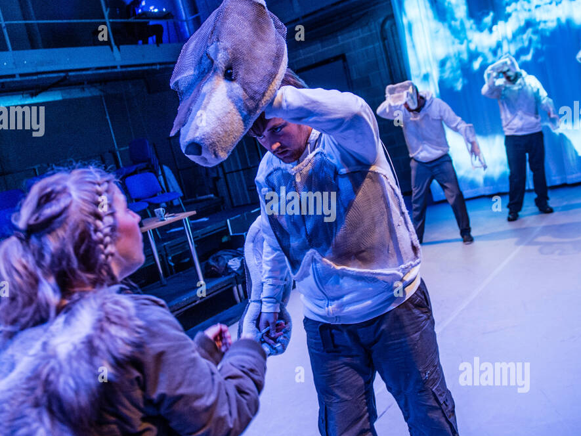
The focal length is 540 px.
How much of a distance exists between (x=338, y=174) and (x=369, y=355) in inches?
25.1

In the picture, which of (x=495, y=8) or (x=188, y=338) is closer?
(x=188, y=338)

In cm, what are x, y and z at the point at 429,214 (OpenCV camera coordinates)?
(211, -5, 819)

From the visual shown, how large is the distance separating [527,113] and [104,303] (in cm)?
626

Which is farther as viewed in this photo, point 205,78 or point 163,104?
point 163,104

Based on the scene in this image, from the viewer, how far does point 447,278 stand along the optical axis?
4950mm

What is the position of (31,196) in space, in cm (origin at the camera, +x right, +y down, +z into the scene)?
(-53, -4, 112)

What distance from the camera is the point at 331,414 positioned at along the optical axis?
5.88 feet

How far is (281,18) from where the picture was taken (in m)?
9.47

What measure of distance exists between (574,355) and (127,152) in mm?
9992

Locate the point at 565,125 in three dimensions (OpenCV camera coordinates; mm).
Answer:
(3675, -1237, 7210)

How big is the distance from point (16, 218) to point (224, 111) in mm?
479

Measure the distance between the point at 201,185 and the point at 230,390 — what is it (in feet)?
35.5

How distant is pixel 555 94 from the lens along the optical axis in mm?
7218

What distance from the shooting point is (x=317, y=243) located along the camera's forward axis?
5.64 feet

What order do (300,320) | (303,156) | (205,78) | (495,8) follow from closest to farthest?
(205,78) → (303,156) → (300,320) → (495,8)

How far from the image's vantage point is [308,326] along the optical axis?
1.87 m

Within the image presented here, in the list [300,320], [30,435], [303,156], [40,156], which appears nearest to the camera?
[30,435]

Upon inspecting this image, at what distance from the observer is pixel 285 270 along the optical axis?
190 centimetres

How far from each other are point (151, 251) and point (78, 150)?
5.04 m

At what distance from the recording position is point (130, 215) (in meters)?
1.26

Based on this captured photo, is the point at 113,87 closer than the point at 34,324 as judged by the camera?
No

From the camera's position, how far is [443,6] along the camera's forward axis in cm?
780
